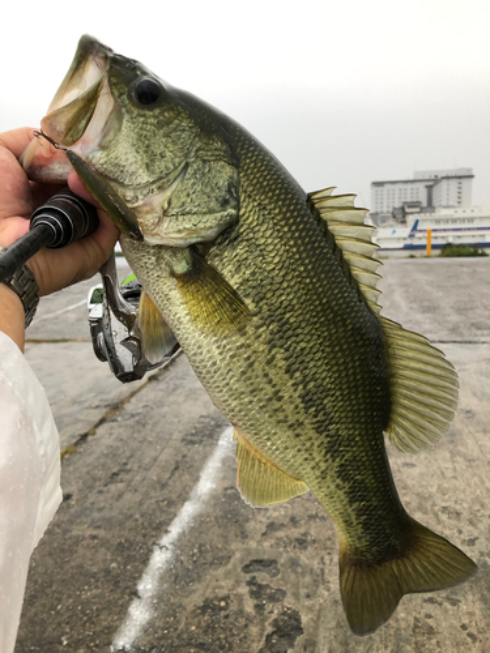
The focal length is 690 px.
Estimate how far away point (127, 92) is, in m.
0.36
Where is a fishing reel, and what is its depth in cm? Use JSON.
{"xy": [119, 325], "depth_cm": 46.3}
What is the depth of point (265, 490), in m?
0.40
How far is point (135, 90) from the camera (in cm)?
36.0
